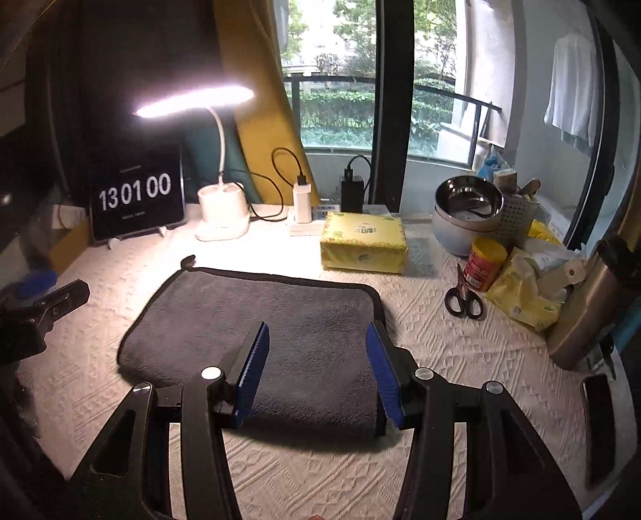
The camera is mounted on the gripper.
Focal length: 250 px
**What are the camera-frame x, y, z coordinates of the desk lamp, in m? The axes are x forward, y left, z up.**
(0.422, 0.173, 0.108)

